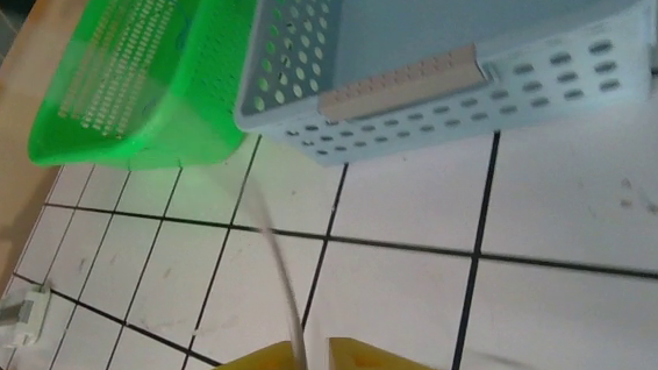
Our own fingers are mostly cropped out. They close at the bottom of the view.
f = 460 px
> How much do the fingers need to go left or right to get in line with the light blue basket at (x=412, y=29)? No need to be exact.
Should be 0.07 m right.
